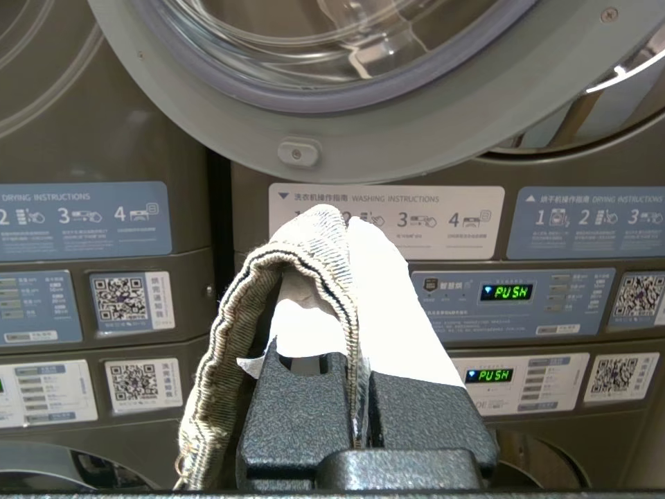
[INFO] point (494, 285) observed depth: 60.9 centimeters
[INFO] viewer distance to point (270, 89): 36.0 centimeters
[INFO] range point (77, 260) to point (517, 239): 55.8 centimeters
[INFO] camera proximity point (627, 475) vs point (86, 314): point (86, 314)
